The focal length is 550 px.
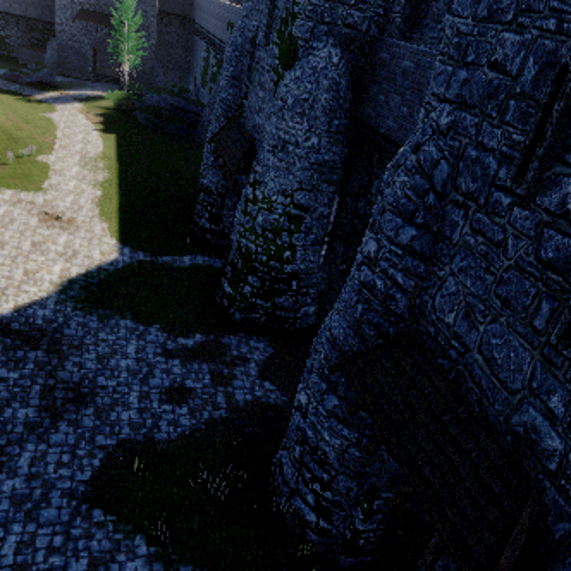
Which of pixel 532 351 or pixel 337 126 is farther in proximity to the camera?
pixel 337 126

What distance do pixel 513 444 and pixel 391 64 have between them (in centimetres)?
1472

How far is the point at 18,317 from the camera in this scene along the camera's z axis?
1970cm

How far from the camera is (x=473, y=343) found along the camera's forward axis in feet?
29.4

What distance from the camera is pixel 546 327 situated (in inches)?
295

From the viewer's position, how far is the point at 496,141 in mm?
9061

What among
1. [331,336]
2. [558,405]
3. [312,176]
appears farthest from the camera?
[312,176]

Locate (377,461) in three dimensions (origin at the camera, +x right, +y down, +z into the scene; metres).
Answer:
(2.06, 3.95, 11.69)

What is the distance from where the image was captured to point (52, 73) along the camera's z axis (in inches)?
2187

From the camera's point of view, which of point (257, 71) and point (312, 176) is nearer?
point (312, 176)

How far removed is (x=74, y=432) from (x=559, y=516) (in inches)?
510

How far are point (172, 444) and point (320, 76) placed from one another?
1327 cm

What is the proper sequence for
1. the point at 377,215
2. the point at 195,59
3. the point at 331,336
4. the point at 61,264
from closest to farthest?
the point at 377,215 → the point at 331,336 → the point at 61,264 → the point at 195,59

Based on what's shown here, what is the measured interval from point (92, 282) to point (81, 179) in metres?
13.1

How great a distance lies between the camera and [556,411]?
709 cm

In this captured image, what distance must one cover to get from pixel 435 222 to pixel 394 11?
12.8m

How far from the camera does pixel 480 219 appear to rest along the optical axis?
9193mm

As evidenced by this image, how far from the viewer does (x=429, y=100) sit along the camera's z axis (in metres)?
11.2

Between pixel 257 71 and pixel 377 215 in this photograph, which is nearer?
pixel 377 215

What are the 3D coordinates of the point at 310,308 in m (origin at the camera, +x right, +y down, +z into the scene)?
(1.11, 1.13, 23.61)

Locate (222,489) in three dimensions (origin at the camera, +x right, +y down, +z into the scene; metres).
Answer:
(-1.71, 5.60, 14.41)

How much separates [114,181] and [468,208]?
2935 cm

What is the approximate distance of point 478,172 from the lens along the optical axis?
9393 millimetres
